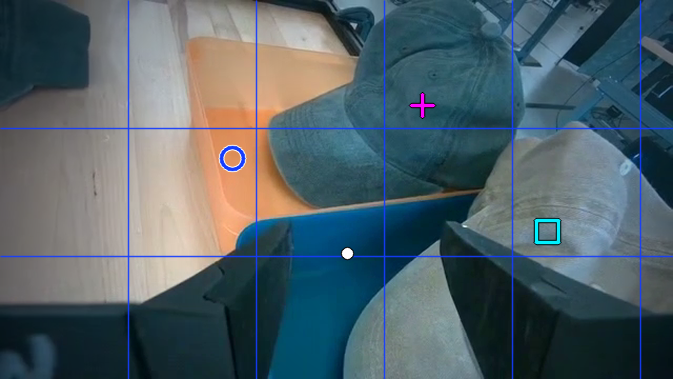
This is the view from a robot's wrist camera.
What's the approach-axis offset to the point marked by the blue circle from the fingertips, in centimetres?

Roughly 19.6 centimeters.

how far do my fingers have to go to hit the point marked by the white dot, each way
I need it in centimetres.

0.2 centimeters left, 8.3 centimeters down, 13.3 centimeters forward.

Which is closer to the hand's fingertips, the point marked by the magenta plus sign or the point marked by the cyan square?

The point marked by the cyan square.

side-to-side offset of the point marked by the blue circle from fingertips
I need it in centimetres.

10.2 centimeters left.

